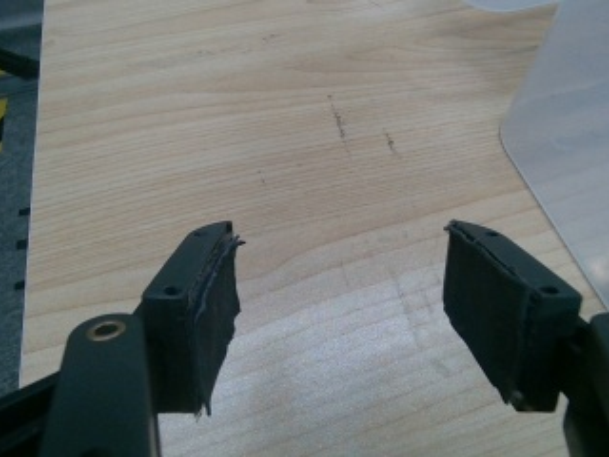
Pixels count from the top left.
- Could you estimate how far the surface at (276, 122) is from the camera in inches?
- The depth is 8.1 in.
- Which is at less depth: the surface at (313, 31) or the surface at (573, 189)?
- The surface at (573, 189), by the look of it.
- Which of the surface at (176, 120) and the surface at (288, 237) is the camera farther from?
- The surface at (176, 120), it's more distant.
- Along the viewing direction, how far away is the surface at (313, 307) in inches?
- I'd say 6.3 in.
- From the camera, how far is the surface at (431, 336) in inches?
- Approximately 6.1 in.
